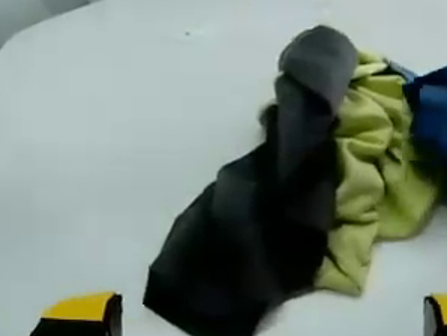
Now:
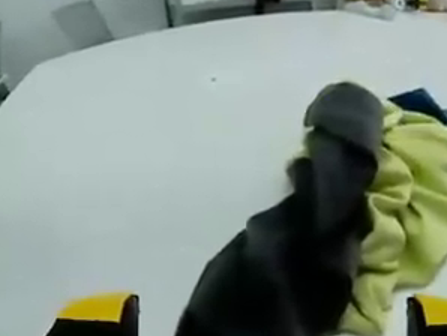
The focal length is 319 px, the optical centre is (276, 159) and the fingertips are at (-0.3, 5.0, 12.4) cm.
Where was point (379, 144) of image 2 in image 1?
[346, 88]
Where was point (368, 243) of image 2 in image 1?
[343, 193]
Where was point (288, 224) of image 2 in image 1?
[258, 174]
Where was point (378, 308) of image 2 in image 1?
[357, 263]
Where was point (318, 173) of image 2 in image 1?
[282, 121]
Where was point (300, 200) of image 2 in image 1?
[268, 148]
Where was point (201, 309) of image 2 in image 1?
[170, 267]
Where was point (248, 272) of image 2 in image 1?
[218, 226]
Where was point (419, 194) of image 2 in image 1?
[398, 140]
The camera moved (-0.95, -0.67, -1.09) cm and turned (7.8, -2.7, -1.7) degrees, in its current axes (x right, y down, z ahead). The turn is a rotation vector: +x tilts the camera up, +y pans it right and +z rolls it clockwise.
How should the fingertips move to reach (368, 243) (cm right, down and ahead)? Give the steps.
In image 1: (343, 193)
Lens distortion: small
Without the rotation = (343, 193) rotated by (-7.8, 2.7, 1.7) degrees = (359, 241)
Disparity in x = 359 − 368 = -9 px, too small to triangulate
Depth ≈ 19.3 cm
Right of the camera ≈ 5.8 cm
Down from the camera ≈ 5.4 cm
Offset = (right, down, depth) − fingertips = (5.8, 5.4, 19.3) − (-0.3, 5.0, 12.4) = (6.1, 0.4, 6.9) cm
Between the fingers? no
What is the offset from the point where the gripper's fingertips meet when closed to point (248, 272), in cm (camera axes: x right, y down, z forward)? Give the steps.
In image 1: (218, 226)
Lens distortion: small
Without the rotation = (218, 226) rotated by (-7.8, 2.7, 1.7) degrees = (229, 271)
Disparity in x = 229 − 248 = -19 px
Pixels from centre = 229 − 276 = -47 px
Depth = (focal length × move right − pixels from centre × move ahead) ÷ disparity = (319 × (-0.95) − (-47) × (-1.09)) ÷ (-19) = (-303.05 − 51.23) ÷ (-19) = -354.28 ÷ (-19) = 18.6 cm
Right of the camera ≈ -1.7 cm
Down from the camera ≈ 6.9 cm
Offset = (right, down, depth) − fingertips = (-1.7, 6.9, 18.6) − (-0.3, 5.0, 12.4) = (-1.4, 1.9, 6.2) cm
Between the fingers? no
